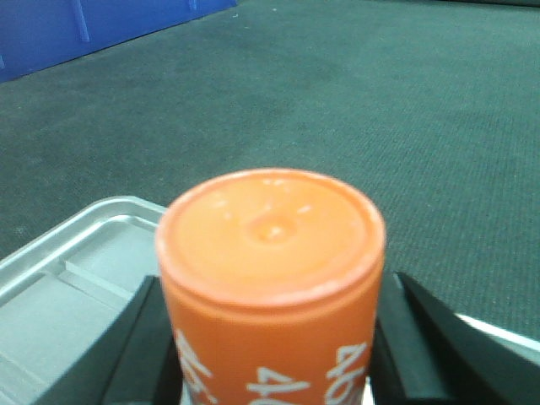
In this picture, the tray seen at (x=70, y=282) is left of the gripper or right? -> Left
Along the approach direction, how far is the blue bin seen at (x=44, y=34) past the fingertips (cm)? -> About 34.6 cm
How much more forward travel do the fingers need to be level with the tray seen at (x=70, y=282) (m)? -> About 0.051 m
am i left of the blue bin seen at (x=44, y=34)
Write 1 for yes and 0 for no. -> 0
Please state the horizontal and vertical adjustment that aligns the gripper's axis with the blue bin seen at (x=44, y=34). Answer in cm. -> Left by 22.0 cm; up by 6.4 cm
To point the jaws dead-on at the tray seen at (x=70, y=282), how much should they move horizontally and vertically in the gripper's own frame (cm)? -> Left by 8.3 cm; down by 2.9 cm
